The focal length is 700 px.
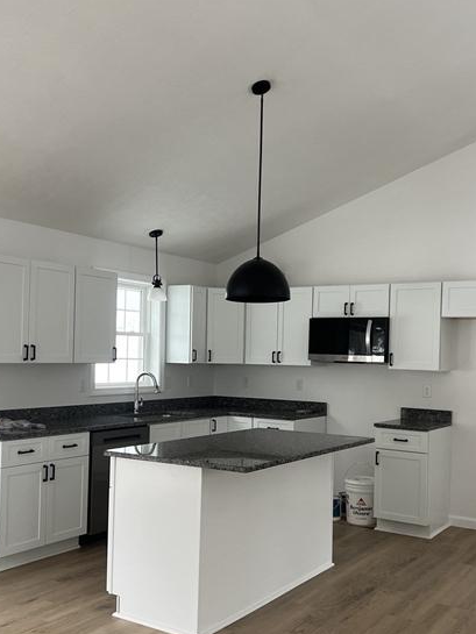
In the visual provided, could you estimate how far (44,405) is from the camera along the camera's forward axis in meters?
5.60

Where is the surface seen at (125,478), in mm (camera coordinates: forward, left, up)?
(3874, 625, -898)

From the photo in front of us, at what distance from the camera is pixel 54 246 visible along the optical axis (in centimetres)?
571

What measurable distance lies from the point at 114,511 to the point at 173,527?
1.43 ft

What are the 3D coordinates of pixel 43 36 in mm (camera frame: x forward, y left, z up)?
(3434, 922, 1330)

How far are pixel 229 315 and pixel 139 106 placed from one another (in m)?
3.09

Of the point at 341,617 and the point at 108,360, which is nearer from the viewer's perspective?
the point at 341,617

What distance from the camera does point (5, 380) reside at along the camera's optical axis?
5.28 m

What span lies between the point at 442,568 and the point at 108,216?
3.66m

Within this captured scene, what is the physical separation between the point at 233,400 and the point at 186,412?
1079 mm

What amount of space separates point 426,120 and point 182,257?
9.27 feet

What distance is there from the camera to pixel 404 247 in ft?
21.0

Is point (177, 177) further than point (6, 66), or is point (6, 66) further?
point (177, 177)

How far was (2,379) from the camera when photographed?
5.26 meters

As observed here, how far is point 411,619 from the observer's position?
3.84 m

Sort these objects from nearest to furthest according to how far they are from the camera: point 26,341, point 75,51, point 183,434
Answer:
1. point 75,51
2. point 26,341
3. point 183,434

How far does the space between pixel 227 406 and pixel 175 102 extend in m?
3.91

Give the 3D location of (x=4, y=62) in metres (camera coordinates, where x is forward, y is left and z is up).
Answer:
(3.56, 1.15, 1.25)

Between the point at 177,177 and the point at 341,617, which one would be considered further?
the point at 177,177

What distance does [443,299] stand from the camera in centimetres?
579

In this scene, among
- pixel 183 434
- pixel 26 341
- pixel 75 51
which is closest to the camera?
pixel 75 51

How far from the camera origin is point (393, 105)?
4.99 meters

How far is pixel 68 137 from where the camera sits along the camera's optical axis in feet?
14.4
